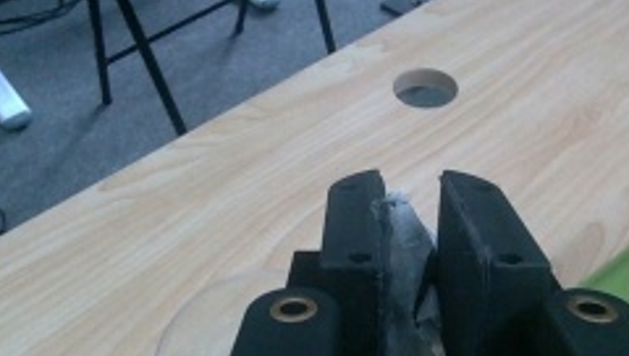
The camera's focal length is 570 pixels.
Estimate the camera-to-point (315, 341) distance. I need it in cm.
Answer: 6.6 cm
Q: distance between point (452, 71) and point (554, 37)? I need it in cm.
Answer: 10.0 cm
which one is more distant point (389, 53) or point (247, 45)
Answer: point (247, 45)
